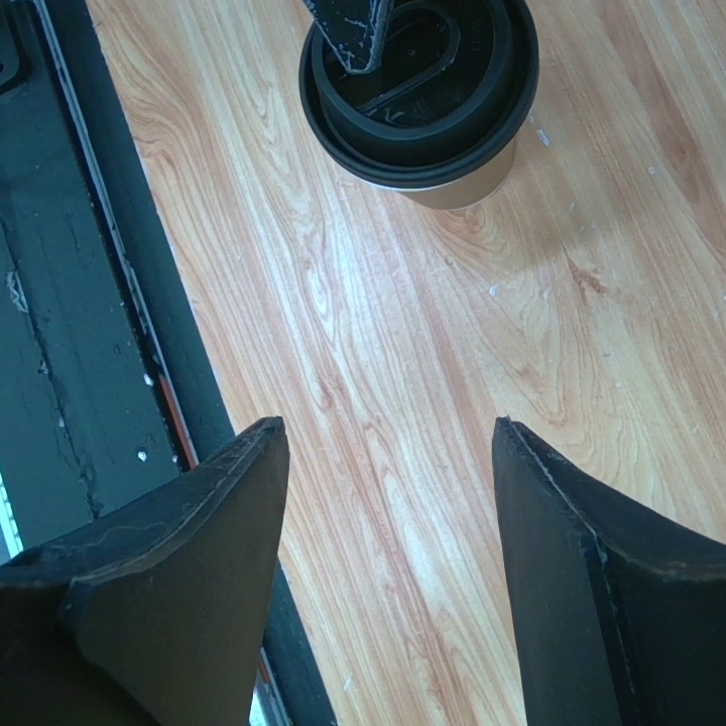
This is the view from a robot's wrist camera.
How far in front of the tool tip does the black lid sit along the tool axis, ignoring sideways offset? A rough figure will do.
I'd say 13 centimeters.
